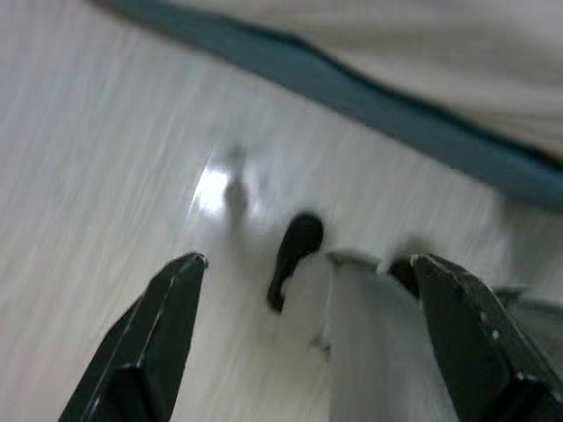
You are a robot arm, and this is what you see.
### How far is the point at (464, 67) from where the picture was taken? Give it in centimeters. Round it. Spell it out.
twenty-eight centimetres

### Say which is nearer to the lens: the point at (181, 338) or the point at (53, 127).
the point at (181, 338)

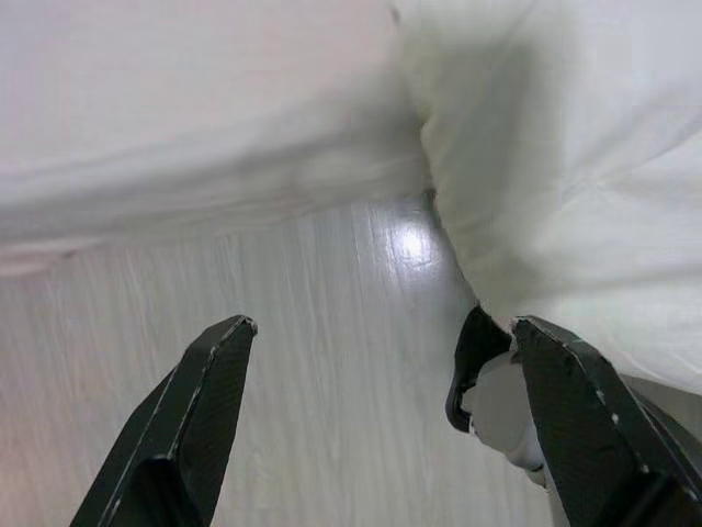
### How far is the point at (227, 264) from where the picture was taken? Give it in centimeters. Round it. Spell it out.
sixty-six centimetres

### Say which is nearer to the lens: the point at (19, 368) or the point at (162, 30).
the point at (162, 30)

